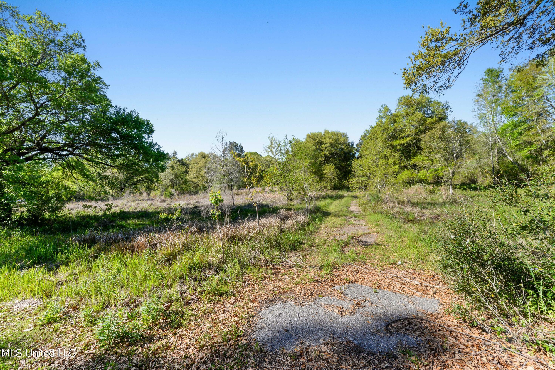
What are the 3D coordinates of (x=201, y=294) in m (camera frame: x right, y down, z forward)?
(-1.62, 2.32, 4.13)

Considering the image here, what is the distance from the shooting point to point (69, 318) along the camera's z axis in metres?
3.37

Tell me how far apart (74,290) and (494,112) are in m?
28.8

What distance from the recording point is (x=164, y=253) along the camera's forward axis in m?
5.65

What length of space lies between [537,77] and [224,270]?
22.0m

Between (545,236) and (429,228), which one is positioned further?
(429,228)

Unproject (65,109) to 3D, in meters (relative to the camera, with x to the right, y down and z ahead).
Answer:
(-10.71, -3.80, 9.88)

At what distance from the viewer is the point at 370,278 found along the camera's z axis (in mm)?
4770

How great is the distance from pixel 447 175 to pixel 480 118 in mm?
6035

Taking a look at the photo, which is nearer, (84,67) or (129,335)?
(129,335)

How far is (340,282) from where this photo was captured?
15.2 feet

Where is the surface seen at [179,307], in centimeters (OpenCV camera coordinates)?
(-184, 230, 367)

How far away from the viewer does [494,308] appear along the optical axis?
2725 mm

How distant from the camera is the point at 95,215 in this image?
1242 cm

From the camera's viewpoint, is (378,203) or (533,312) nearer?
(533,312)

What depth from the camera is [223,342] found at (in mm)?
2867

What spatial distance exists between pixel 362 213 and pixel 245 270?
37.2ft

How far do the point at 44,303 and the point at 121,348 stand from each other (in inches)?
91.4

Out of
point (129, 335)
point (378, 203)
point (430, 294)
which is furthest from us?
point (378, 203)

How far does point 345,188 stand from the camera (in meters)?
33.2

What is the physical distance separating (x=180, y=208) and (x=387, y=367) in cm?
1524

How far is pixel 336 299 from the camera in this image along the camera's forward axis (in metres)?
3.91

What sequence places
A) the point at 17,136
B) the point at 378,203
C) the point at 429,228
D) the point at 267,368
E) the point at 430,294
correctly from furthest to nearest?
the point at 378,203
the point at 17,136
the point at 429,228
the point at 430,294
the point at 267,368
